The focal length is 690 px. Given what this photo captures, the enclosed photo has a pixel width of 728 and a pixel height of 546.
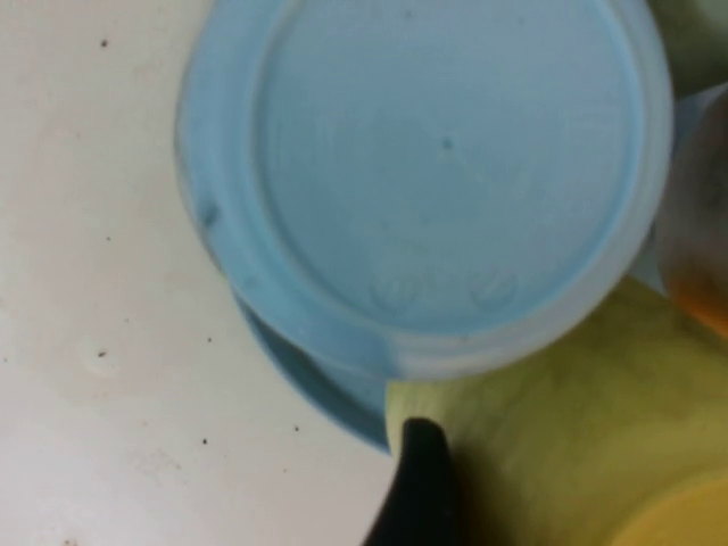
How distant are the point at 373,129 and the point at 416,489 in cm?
4.6

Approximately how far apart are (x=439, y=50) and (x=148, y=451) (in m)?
0.201

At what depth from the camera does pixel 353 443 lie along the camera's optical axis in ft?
0.778

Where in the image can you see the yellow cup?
(546, 410)

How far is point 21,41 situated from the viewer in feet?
0.713

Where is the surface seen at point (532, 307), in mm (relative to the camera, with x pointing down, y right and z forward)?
(2, 20, 83)

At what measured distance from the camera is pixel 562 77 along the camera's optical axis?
0.079m

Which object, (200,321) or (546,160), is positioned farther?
(200,321)

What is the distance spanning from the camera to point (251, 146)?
80 millimetres

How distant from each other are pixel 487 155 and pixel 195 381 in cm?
17.8

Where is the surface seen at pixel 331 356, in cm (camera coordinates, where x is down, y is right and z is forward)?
(0.9, -0.4, 8.7)

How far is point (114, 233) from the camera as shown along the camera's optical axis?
0.227 m

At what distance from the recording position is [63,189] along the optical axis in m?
0.225

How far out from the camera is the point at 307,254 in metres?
0.082

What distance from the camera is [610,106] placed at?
0.259 feet

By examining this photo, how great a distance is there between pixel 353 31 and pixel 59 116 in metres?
0.173

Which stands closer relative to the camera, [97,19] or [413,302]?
[413,302]

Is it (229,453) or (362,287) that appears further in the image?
(229,453)
